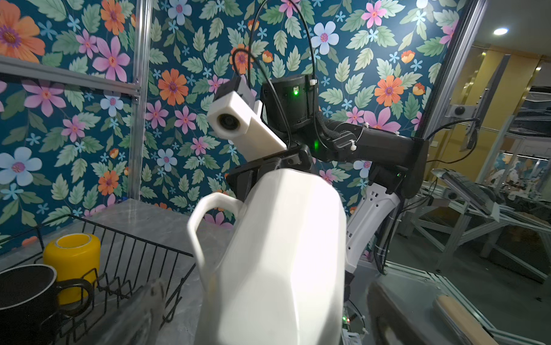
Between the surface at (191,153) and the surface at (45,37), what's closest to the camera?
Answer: the surface at (45,37)
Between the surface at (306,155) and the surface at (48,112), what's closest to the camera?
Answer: the surface at (306,155)
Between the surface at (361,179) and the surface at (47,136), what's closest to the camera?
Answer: the surface at (47,136)
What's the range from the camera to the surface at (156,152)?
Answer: I'd say 80.7cm.
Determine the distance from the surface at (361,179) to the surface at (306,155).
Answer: Approximately 61.8cm.
